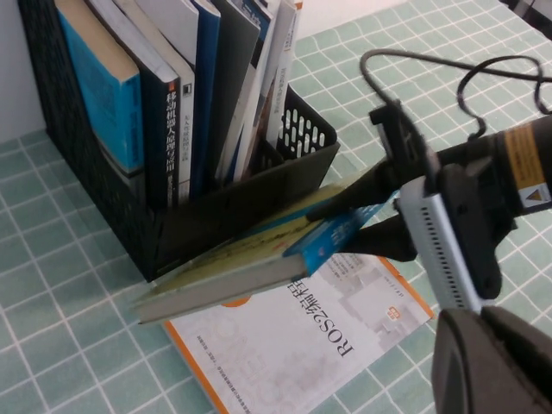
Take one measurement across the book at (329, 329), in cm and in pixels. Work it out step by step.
Actual size ≈ 26.3 cm
Edge pixels: (199, 382), (418, 294)
Apparent size = √((418 - 199)² + (382 - 294)²) = 236 px
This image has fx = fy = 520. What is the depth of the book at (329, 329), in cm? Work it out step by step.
Depth = focal length · actual size / apparent size = 520 · 26.3 / 236 = 57.9 cm
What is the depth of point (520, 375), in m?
0.083
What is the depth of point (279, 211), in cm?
61.1
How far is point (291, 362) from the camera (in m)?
0.534
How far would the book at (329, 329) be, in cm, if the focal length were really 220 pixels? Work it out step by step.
Depth = focal length · actual size / apparent size = 220 · 26.3 / 236 = 24.5 cm
